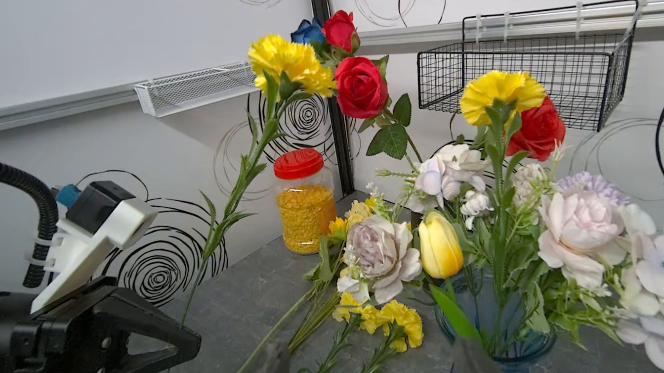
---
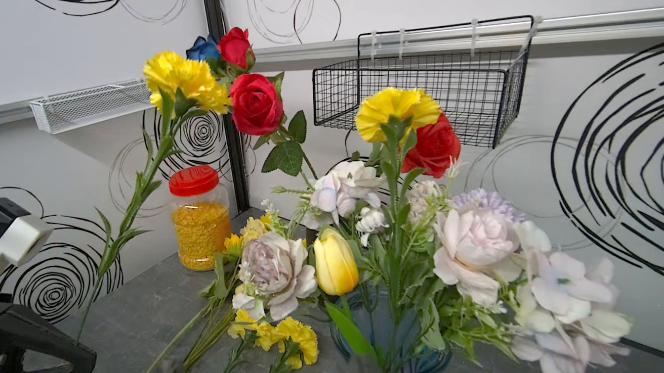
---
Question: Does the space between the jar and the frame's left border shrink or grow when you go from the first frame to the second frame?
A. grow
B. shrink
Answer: B.

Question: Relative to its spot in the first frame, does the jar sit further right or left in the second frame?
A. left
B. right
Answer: A.

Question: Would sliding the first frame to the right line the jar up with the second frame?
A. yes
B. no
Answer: B.

